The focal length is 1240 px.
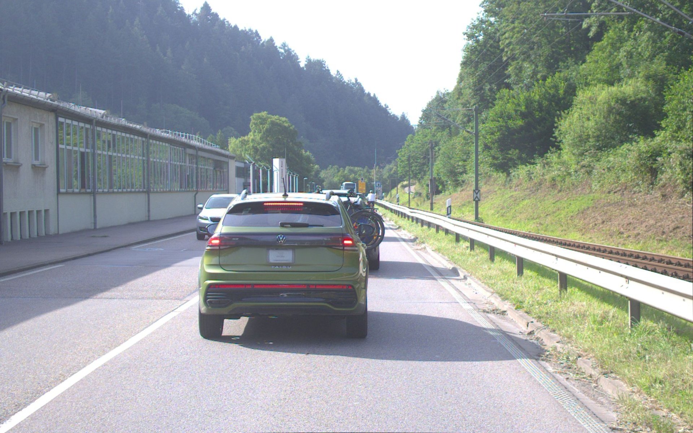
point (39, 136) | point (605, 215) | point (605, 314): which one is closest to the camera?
point (605, 314)

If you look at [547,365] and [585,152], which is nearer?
[547,365]

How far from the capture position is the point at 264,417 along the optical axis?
849 centimetres

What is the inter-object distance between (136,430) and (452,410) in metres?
2.26

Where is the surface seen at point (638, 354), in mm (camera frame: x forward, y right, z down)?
(10797, 2571, 1235)

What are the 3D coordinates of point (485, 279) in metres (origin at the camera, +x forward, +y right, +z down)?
(21.20, 2.43, 1.14)

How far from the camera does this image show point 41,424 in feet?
26.8

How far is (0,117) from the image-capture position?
3243 centimetres

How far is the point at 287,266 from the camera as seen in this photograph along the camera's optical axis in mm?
11579

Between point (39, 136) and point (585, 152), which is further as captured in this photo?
point (585, 152)

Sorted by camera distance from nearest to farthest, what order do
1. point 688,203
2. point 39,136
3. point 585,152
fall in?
point 39,136 < point 688,203 < point 585,152

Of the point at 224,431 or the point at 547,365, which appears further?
the point at 547,365

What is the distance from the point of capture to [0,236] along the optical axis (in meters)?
32.3

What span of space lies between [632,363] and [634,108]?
65507 millimetres

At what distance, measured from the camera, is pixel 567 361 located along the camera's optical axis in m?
11.4

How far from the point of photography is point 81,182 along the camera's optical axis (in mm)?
41106

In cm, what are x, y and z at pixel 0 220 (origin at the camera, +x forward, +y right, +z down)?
(3231, -898, 21)

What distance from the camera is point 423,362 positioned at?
36.9 feet

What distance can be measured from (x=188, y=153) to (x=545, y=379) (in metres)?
57.6

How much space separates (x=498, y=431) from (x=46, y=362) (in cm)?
480

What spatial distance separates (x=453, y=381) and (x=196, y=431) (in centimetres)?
285

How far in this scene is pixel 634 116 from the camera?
74.4m

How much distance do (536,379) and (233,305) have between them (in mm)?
2930
